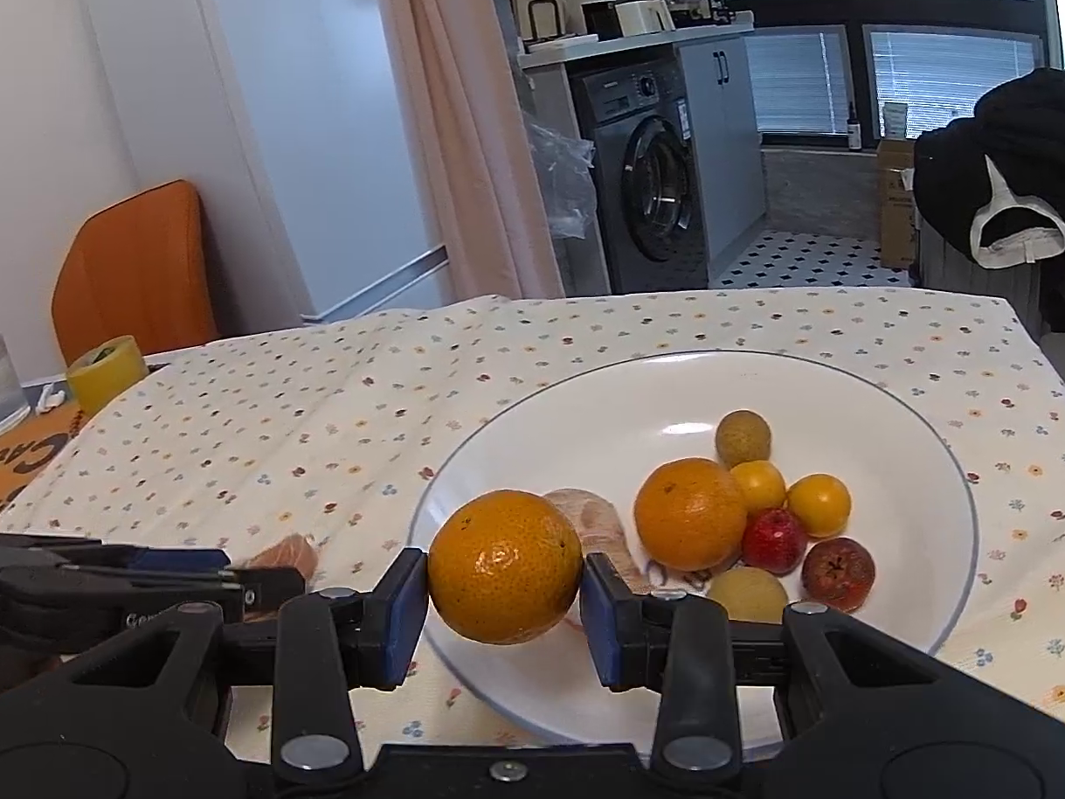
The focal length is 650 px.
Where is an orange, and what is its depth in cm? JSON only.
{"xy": [505, 568], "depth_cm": 12.6}
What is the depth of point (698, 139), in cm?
197.5
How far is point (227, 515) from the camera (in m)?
0.33
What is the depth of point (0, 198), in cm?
97.6
